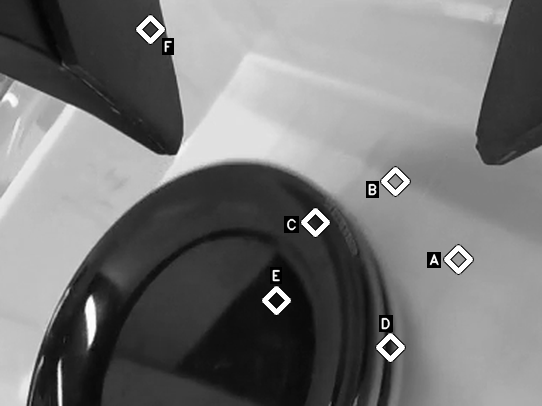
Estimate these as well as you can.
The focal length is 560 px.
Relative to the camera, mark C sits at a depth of 0.176 m.
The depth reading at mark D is 0.164 m.
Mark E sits 0.173 m from the camera.
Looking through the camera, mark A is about 0.182 m away.
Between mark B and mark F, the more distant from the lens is mark B.
